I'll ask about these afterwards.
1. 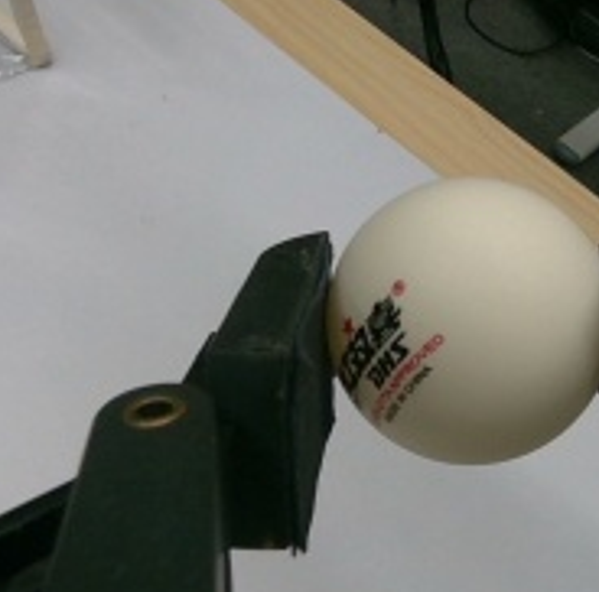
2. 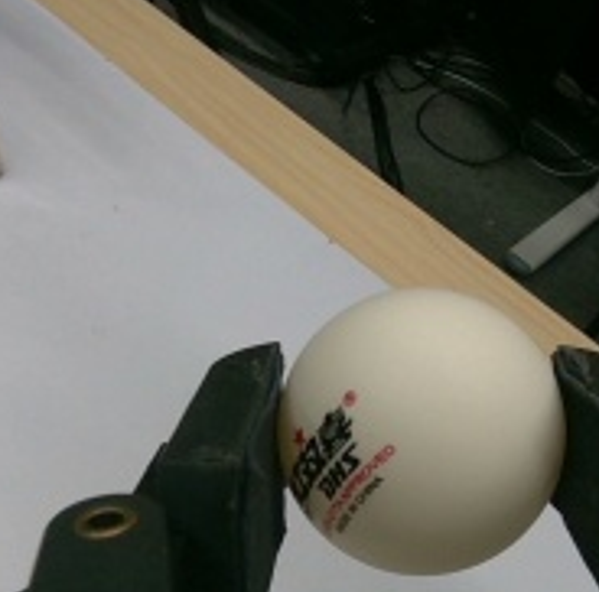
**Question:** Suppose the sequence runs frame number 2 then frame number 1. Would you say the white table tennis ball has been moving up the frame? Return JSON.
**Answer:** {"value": "yes"}

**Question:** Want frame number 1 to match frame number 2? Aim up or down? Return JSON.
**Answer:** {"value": "up"}

